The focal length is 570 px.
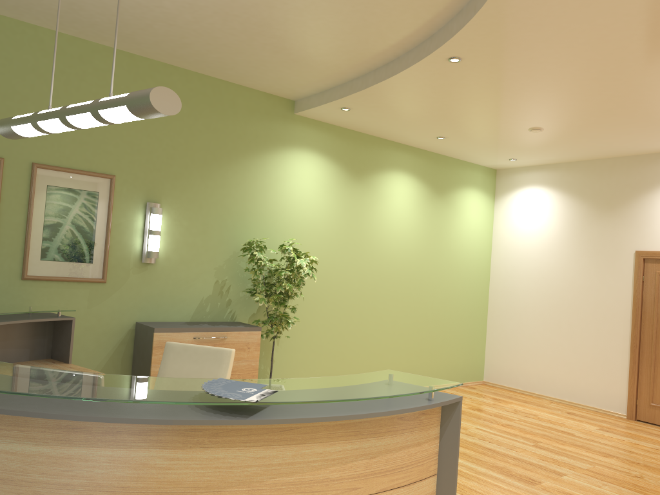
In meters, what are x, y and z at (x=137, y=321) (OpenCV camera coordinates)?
(-1.84, 0.71, 5.46)

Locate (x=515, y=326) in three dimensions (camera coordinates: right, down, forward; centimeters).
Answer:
(276, 118, 851)

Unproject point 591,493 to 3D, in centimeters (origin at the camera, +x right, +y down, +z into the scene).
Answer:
(206, 193, 450)

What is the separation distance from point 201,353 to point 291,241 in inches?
96.6

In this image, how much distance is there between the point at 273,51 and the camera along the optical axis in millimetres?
5073

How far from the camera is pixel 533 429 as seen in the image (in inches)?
249

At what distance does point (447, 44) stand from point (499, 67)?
65 centimetres

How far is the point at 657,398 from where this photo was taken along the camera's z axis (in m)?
6.93

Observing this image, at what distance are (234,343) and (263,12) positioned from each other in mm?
3018

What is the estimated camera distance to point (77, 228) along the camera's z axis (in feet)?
16.7

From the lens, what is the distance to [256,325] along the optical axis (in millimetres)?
6062

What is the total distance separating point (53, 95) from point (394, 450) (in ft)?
14.1

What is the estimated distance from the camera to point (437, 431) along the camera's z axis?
8.42 feet

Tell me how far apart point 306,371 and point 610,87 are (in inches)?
170

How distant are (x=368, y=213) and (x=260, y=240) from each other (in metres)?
1.85

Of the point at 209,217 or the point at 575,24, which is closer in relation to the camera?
the point at 575,24

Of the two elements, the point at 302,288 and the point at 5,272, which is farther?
the point at 302,288

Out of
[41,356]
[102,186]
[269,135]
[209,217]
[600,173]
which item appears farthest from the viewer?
[600,173]

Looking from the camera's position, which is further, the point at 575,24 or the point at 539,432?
the point at 539,432

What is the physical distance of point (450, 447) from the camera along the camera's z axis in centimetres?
260

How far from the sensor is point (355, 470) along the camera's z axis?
223 cm

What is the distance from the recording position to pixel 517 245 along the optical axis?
28.1ft

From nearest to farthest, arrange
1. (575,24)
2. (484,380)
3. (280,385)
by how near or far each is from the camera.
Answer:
(280,385), (575,24), (484,380)
